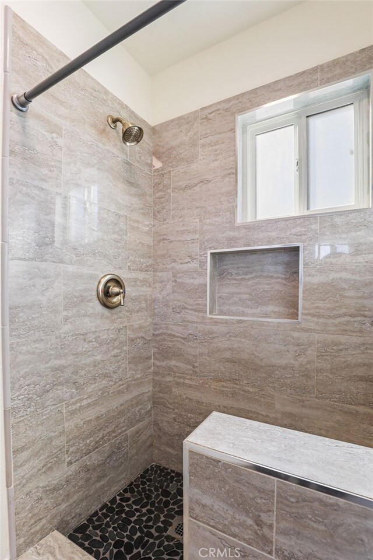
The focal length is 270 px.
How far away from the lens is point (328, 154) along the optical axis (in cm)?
150

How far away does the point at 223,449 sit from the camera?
965 mm

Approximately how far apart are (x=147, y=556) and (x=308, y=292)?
141cm

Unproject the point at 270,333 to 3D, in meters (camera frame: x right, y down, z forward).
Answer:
(0.46, 0.29, 1.50)

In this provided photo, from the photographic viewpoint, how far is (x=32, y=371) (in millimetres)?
1155

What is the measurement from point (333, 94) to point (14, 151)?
1.56 m

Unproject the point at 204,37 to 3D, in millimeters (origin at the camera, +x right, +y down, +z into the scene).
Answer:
(105, -1432, 1612)

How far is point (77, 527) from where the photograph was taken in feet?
4.40

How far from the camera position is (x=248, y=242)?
1.56 metres

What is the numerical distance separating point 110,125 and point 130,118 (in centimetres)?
25

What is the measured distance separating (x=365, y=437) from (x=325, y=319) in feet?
1.85

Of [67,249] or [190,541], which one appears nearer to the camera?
[190,541]

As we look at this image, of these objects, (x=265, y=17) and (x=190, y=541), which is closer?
(x=190, y=541)

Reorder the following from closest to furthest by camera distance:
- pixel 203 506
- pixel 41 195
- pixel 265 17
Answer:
pixel 203 506 → pixel 41 195 → pixel 265 17

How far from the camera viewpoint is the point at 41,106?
47.7 inches

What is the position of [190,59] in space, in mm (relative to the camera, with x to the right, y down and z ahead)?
(28, -1412, 1750)

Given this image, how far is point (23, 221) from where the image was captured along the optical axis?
44.8 inches

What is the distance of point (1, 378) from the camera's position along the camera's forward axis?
105cm

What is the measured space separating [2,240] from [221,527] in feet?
4.31

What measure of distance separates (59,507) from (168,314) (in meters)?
1.10

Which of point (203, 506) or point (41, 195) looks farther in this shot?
point (41, 195)

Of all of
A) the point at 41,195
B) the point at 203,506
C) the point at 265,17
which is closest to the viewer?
the point at 203,506

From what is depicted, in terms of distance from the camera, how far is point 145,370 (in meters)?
1.84
